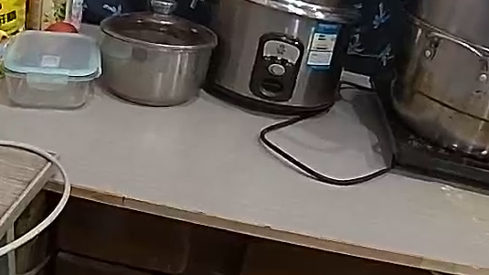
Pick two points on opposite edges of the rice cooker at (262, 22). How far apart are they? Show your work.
Actual span ≈ 22.2 cm
Edges: (215, 10), (346, 45)
Apparent span = √((346 - 215)² + (45 - 10)²) = 136 px
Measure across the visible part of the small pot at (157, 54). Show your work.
Actual span ≈ 17.3 cm
Edges: (101, 52), (212, 52)
Apparent span = 212 - 101 = 111 px
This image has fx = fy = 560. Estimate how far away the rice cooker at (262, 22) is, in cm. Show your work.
Distance = focal length × actual span / apparent span = 560 × 22.2 / 136 = 91.4 cm
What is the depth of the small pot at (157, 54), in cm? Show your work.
Distance = focal length × actual span / apparent span = 560 × 17.3 / 111 = 87.3 cm
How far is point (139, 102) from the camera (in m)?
0.875
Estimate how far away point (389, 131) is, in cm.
85.6
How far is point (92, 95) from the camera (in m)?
0.872
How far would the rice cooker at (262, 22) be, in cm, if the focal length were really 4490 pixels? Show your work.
Distance = focal length × actual span / apparent span = 4490 × 22.2 / 136 = 732.9 cm
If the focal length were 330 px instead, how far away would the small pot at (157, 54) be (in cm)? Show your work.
Distance = focal length × actual span / apparent span = 330 × 17.3 / 111 = 51.4 cm
